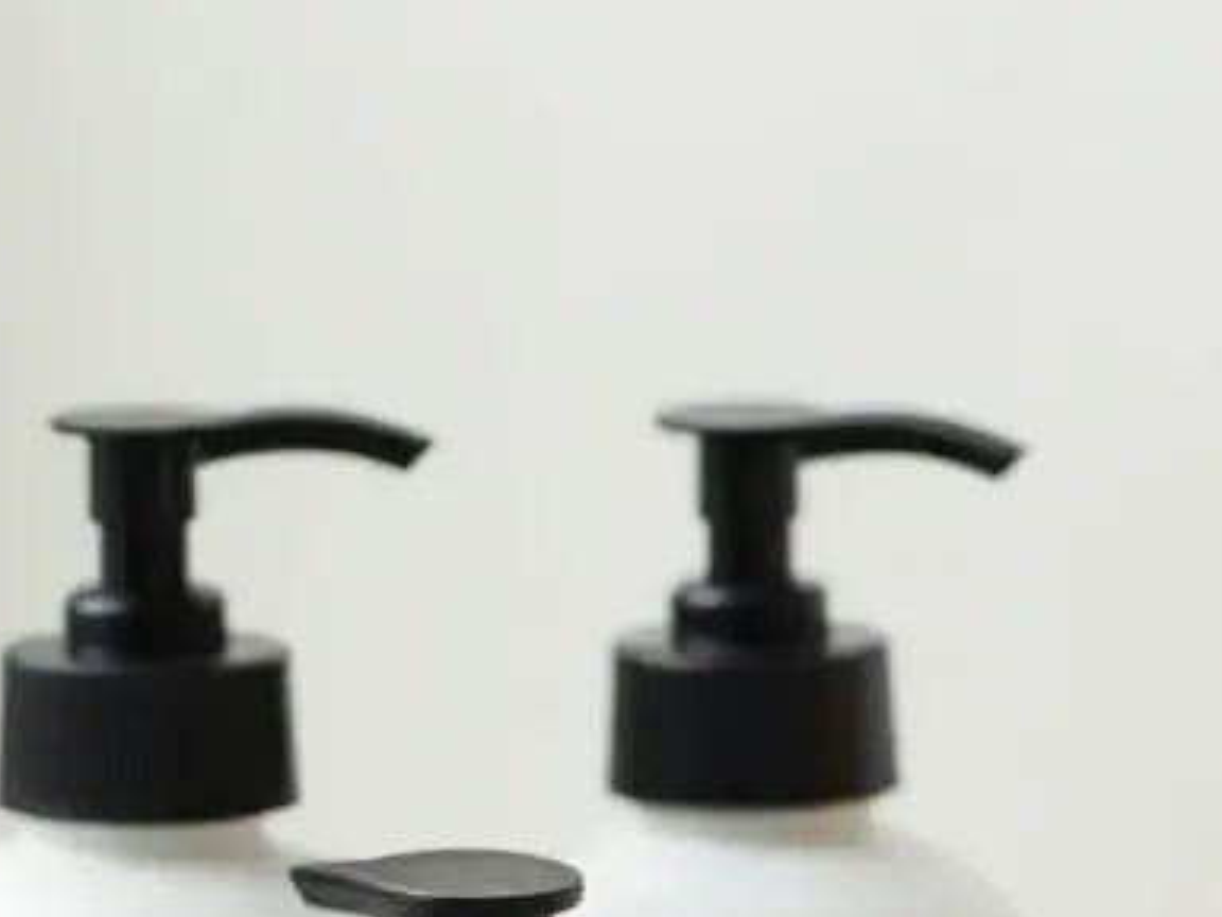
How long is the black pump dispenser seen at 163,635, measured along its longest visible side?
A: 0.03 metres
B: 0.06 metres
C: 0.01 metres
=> B
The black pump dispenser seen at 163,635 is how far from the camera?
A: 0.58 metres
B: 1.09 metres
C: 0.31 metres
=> B
